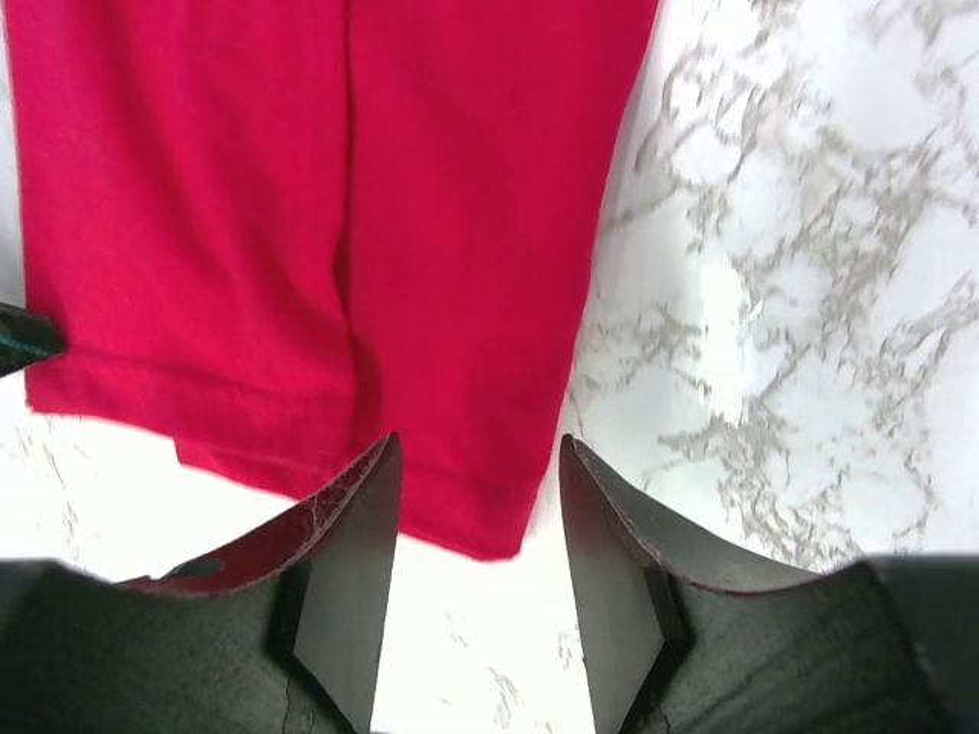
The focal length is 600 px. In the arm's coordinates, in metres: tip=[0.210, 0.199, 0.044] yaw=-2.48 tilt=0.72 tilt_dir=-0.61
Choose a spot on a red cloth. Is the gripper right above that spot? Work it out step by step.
Red cloth: pixel (219, 149)
Where the gripper would land: (505, 420)
Gap right in the picture ~ -0.088 m
Gap up in the picture ~ 0.081 m
Picture right, in the arm's axes = (cos(yaw), sin(yaw)) = (cos(-2.48), sin(-2.48)) = (-0.789, -0.614)
Picture up, in the arm's axes = (-sin(yaw), cos(yaw)) = (0.614, -0.789)
Move = gap right * picture right + gap up * picture up = -0.088 * (-0.789, -0.614) + 0.081 * (0.614, -0.789) = (0.119, -0.010) m
New position = tip + move = (0.210, 0.199) + (0.119, -0.010) = (0.329, 0.189) m
Length of the move = sqrt(0.119**2 + (-0.010)**2) = 0.119 m
Lined up (within 0.02 m)? 0.119 >= 0.02, so no
